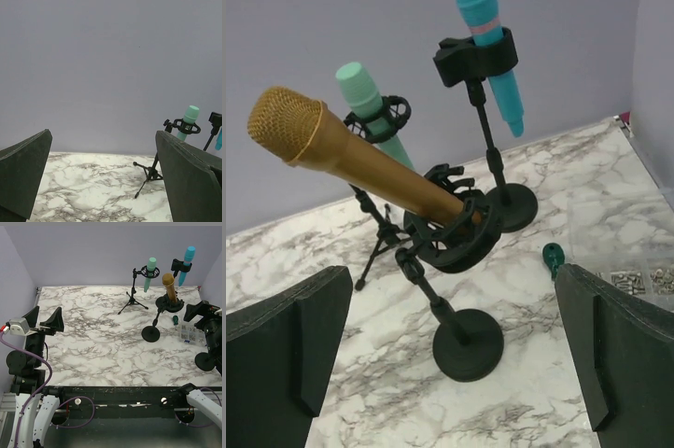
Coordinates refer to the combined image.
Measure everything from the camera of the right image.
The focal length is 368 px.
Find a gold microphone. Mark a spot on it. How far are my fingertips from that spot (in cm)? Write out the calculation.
Where the fingertips would meet: at (452, 274), depth: about 14.9 cm
Gold microphone: at (352, 154), depth: about 25.8 cm
Ahead = object depth - fingertip depth = 25.8 - 14.9 = 10.9 cm
Right of the fingertips: about -7.5 cm
Down from the fingertips: about -7.0 cm
Straight-line distance = sqrt(ahead^2 + right^2 + down^2) = sqrt(10.9^2 + (-7.5)^2 + (-7.0)^2) = 15.0 cm
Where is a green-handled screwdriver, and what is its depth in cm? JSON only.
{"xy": [551, 254], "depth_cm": 57.9}
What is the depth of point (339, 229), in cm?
78.7
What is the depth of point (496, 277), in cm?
61.6
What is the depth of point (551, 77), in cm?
68.7
